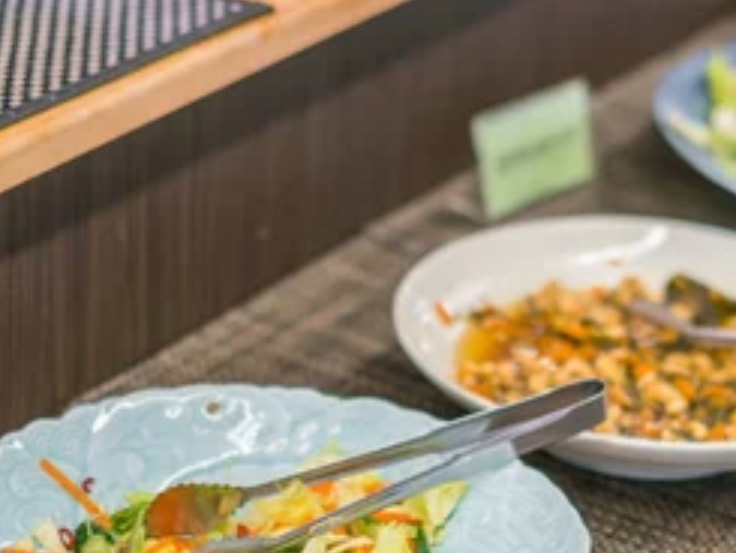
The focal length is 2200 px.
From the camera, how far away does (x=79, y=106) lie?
133cm

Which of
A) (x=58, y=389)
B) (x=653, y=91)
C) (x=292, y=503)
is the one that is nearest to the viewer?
(x=292, y=503)

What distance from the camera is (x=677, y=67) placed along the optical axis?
195 cm

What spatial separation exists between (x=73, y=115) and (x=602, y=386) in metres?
0.35

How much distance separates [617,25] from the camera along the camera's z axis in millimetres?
2032

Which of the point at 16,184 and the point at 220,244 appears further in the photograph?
the point at 220,244

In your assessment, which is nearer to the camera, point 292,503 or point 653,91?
point 292,503

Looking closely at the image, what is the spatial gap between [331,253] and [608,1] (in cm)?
45

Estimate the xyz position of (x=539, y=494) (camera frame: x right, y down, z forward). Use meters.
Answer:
(0.10, 0.13, 1.26)

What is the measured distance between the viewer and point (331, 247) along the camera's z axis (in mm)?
1714

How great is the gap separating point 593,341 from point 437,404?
13 centimetres

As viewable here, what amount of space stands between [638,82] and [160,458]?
88 cm

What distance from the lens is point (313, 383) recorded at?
1493 millimetres

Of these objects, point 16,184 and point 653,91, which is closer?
point 16,184

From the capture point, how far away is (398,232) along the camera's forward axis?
1.74m

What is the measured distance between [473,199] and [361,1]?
31 centimetres

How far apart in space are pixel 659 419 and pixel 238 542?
1.23 feet

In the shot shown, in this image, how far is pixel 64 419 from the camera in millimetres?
1284

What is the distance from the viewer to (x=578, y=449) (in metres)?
1.37

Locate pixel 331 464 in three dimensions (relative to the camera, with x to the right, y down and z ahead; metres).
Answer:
(-0.02, 0.11, 1.25)

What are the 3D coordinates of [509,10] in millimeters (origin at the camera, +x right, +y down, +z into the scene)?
(119, -224, 1868)

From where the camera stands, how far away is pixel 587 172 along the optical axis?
184 centimetres

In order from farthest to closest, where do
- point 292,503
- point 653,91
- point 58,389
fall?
point 653,91, point 58,389, point 292,503
